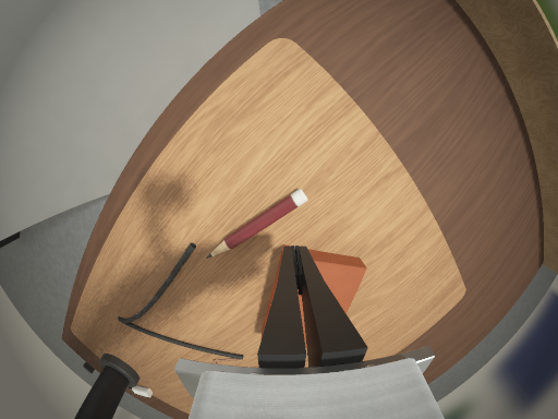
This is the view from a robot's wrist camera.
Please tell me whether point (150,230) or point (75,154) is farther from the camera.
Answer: point (75,154)
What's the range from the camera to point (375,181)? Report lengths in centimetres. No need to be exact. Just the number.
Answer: 19
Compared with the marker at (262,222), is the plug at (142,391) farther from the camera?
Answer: Yes.
